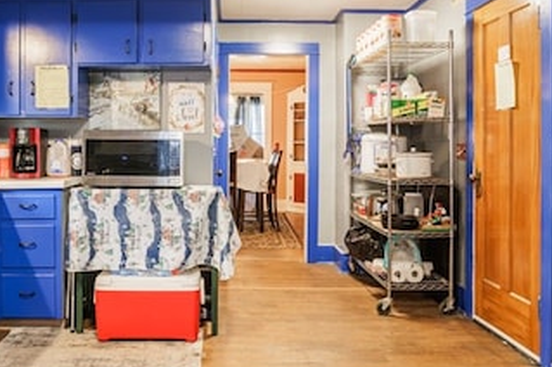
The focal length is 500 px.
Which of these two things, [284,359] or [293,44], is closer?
[284,359]

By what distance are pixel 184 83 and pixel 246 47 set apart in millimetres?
1494

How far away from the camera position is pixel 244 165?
7.14 m

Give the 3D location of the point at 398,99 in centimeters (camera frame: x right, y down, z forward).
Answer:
(85, -61, 369)

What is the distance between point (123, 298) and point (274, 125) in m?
6.12

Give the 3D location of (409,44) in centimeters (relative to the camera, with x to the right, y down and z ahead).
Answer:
(88, -96, 350)

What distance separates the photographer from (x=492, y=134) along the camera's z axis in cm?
321

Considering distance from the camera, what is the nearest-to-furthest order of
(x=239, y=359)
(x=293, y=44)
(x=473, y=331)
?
(x=239, y=359) → (x=473, y=331) → (x=293, y=44)

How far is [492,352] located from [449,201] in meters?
1.18

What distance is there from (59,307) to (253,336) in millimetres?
1152

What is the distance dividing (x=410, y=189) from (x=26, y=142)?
2816 millimetres

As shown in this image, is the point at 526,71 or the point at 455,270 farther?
the point at 455,270

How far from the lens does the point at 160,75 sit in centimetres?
340

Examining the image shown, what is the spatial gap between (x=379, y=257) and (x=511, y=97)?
1476 millimetres

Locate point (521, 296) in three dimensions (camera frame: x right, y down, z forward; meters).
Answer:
(1.31, 0.60, 2.99)

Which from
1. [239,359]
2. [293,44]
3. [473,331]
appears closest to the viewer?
[239,359]

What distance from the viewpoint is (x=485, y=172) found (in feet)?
10.8

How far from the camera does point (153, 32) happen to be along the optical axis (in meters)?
3.15

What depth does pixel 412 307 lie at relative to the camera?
373 centimetres

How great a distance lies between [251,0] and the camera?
4115 mm

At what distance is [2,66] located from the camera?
308cm

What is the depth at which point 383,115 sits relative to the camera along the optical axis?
377cm
